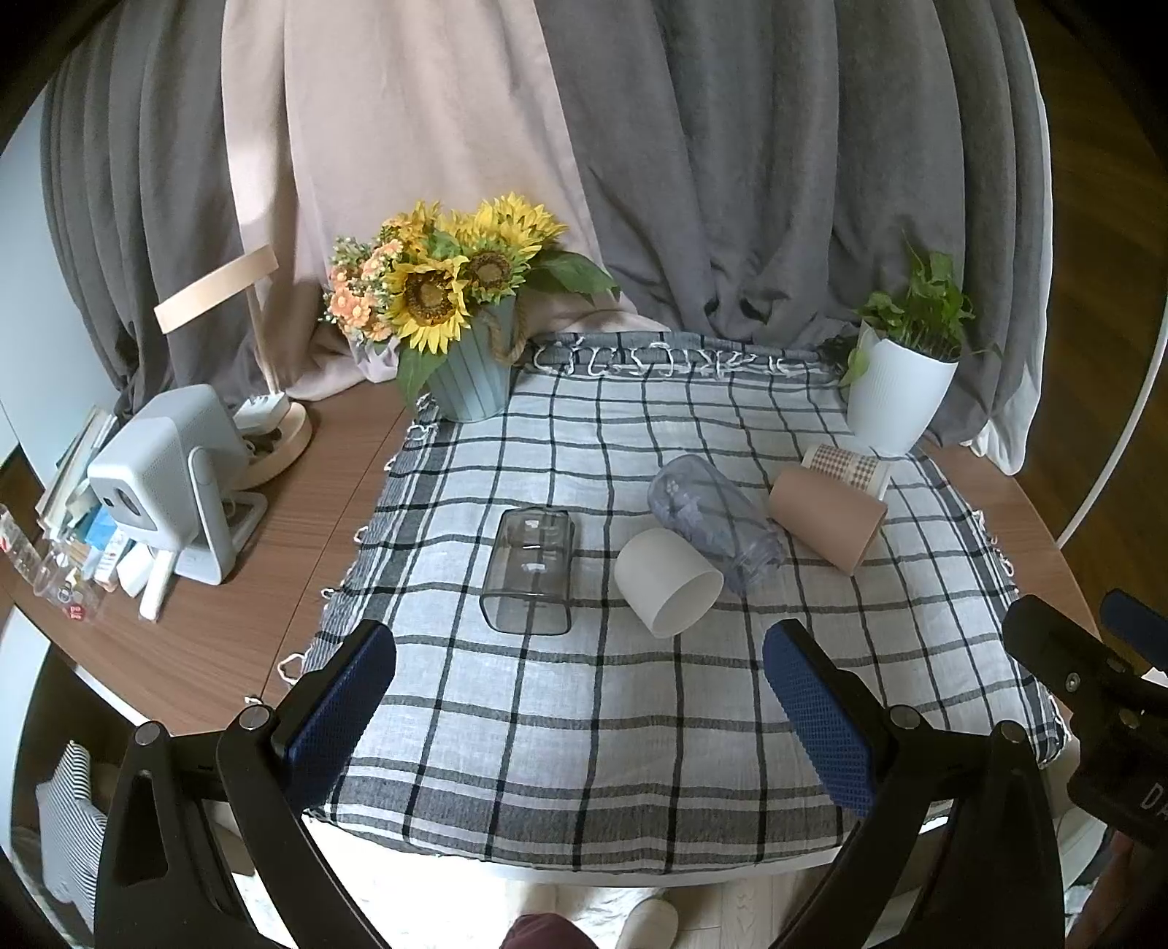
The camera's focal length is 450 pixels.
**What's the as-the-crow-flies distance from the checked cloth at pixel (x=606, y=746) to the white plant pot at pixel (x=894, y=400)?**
0.496 meters

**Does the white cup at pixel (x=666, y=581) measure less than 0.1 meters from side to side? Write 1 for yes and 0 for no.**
1

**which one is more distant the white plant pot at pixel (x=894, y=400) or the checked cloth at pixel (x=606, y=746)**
The white plant pot

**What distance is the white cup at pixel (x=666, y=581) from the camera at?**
0.305 meters

